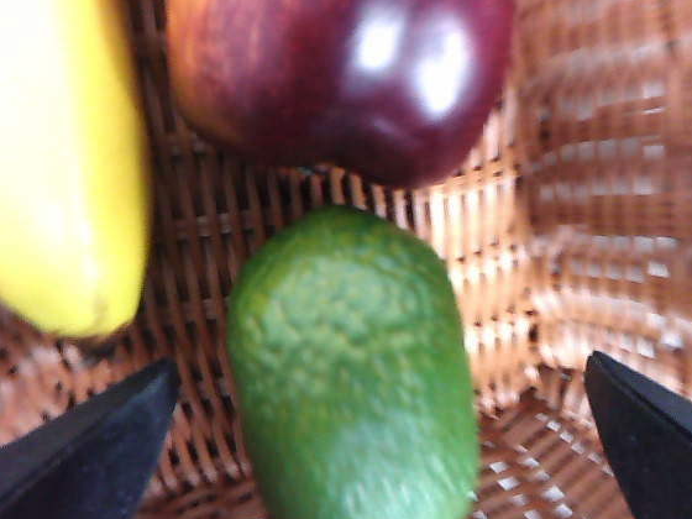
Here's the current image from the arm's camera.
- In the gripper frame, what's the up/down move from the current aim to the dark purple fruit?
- It's 2.6 inches up.
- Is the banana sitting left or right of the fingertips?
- Left, that's it.
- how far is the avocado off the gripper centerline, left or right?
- About 0.3 inches left.
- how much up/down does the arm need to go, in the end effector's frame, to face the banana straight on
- Looks like 2.1 inches up.
